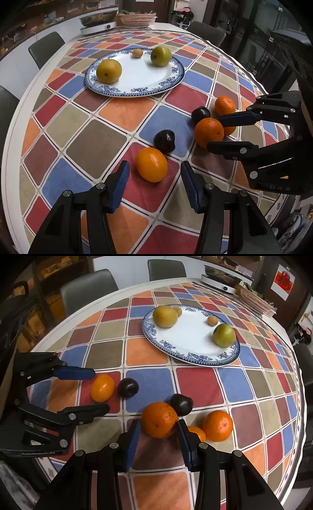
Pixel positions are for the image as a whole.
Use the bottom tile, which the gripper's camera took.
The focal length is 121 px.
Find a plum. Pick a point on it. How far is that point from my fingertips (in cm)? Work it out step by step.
Where the fingertips would meet: at (159, 423), depth ~ 12.9 cm
Plum: at (181, 404), depth ~ 13.9 cm
Forward = object depth - fingertip depth = 13.9 - 12.9 = 1.0 cm
Right of the fingertips ~ 2.6 cm
Down from the fingertips ~ -2.1 cm
Straight-line distance = sqrt(forward**2 + right**2 + down**2) = sqrt(1.0**2 + 2.6**2 + (-2.1)**2) = 3.5 cm
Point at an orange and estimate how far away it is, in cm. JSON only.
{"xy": [159, 420], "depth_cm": 11.9}
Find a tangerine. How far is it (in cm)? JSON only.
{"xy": [218, 425], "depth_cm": 12.2}
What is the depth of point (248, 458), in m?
0.129
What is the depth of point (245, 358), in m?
0.215
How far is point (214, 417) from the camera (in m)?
0.128
